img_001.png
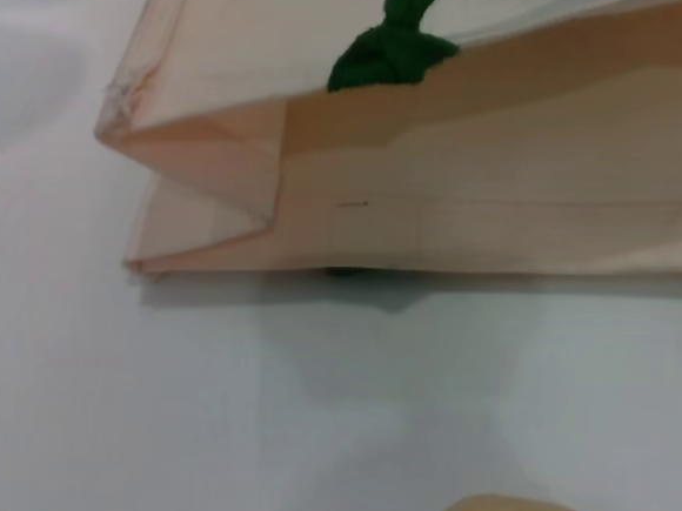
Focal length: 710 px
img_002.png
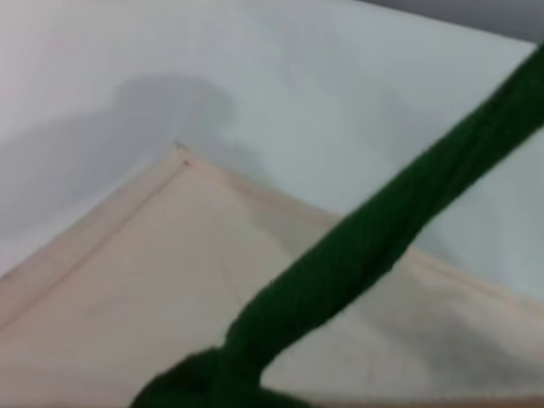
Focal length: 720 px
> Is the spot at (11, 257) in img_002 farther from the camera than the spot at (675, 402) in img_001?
yes
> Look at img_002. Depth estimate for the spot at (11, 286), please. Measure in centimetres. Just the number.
30.2
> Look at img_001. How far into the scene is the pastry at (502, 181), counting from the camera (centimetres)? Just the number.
27.3
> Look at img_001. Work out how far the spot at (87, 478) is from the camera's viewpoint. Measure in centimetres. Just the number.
21.9
